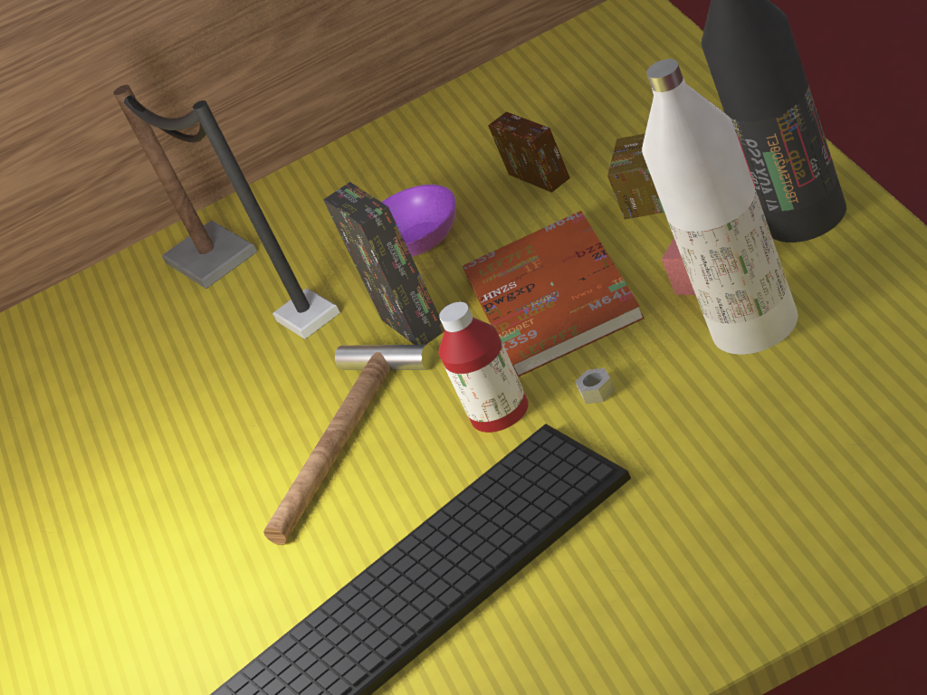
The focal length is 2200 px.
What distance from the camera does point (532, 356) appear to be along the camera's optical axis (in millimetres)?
2248

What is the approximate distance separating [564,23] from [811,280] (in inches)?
28.53

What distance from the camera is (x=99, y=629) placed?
85.95 inches

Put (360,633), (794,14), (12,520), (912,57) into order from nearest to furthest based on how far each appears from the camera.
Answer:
(360,633)
(12,520)
(912,57)
(794,14)

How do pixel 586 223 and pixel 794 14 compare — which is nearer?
pixel 586 223

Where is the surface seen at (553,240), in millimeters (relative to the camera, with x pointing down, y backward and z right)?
(-117, -2396, 98)

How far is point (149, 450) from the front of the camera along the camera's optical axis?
7.854ft

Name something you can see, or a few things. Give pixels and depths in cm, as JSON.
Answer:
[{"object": "hammer", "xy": [344, 423], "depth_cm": 226.6}, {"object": "bowl", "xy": [423, 215], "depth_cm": 254.8}]

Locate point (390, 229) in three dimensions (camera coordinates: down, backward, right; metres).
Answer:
(-0.123, -2.283, -0.076)

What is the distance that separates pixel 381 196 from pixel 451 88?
0.22 meters

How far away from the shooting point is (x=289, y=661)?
6.637 ft

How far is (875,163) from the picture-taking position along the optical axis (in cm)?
347.9

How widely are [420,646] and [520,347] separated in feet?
1.32

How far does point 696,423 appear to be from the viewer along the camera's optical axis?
2100 millimetres

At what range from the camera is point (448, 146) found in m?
2.67

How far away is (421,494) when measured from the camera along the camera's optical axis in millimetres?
2165

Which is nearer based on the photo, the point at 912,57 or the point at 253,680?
the point at 253,680

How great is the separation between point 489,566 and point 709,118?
46.0 centimetres
